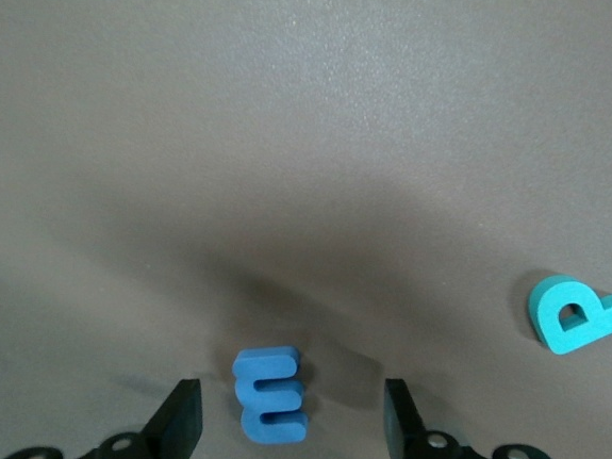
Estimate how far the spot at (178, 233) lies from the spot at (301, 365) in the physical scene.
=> 66 millimeters.
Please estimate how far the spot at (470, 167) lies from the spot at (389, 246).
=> 38 millimeters.
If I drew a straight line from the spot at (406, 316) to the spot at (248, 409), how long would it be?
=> 68 millimeters.
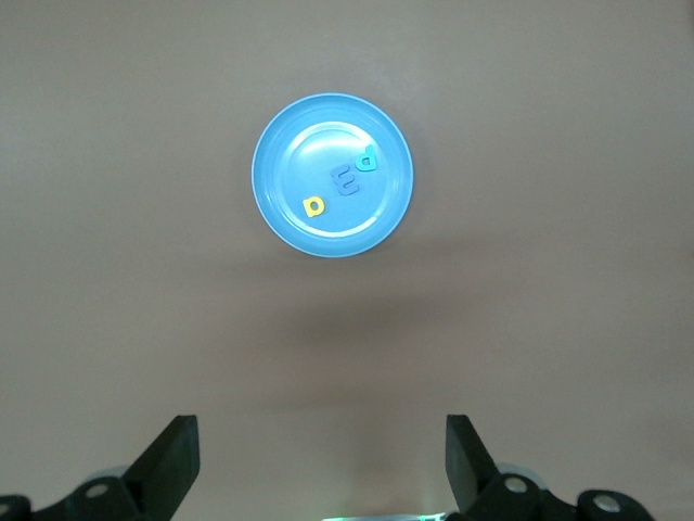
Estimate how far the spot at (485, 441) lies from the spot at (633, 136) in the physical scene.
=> 459 millimeters.
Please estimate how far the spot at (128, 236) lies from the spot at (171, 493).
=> 505 millimeters.
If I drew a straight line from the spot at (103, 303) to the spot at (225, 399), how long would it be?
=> 217 millimeters.
